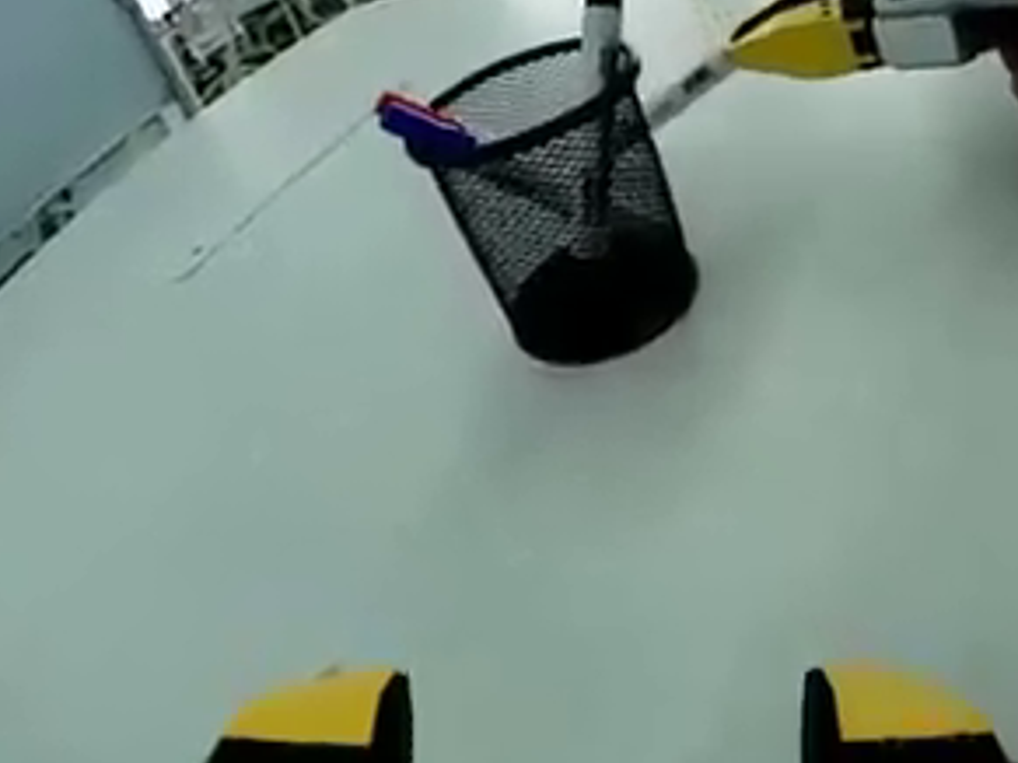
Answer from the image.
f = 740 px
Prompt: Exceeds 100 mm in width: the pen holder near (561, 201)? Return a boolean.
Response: false

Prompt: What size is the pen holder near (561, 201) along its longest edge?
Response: close to 12.6 cm

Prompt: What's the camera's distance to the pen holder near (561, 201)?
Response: Depth: 24.2 cm.

